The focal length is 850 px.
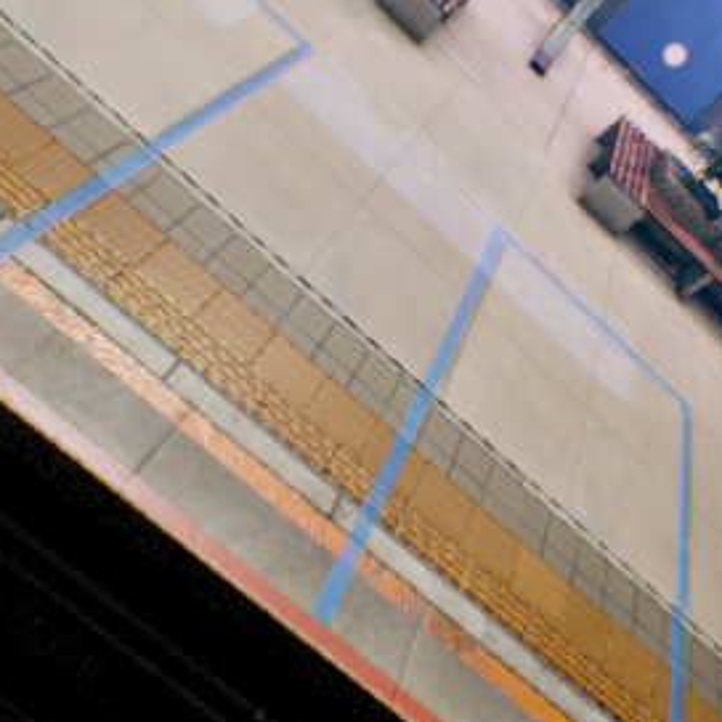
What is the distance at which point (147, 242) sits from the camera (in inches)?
235

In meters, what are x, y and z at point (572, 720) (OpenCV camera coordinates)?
(1.48, 2.50, 5.90)

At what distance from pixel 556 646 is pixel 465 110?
6987 mm

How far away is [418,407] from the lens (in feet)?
22.2

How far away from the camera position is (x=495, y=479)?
22.5 feet

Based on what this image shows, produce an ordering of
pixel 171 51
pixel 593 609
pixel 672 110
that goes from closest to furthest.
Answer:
pixel 593 609 < pixel 171 51 < pixel 672 110

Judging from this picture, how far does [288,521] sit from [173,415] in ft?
3.16

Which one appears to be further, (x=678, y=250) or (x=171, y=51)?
(x=678, y=250)

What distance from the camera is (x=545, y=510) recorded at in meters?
7.04

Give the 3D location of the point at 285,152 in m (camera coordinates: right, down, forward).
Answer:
(-0.65, -1.87, 7.61)

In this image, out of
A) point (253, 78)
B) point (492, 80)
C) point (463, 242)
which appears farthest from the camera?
point (492, 80)

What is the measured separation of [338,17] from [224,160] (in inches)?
153

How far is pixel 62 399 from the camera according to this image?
16.1ft

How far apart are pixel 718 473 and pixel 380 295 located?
4744mm

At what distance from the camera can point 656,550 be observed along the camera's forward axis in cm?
770

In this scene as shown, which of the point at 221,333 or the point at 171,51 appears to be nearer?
the point at 221,333

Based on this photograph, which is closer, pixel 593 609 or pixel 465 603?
pixel 465 603

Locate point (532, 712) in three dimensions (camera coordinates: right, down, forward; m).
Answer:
(1.17, 2.36, 5.72)

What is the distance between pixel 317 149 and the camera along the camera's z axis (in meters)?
7.97

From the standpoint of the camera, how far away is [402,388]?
6786 millimetres

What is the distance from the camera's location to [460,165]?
31.9 feet

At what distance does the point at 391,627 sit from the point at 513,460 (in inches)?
86.9

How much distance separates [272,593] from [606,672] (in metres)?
2.89
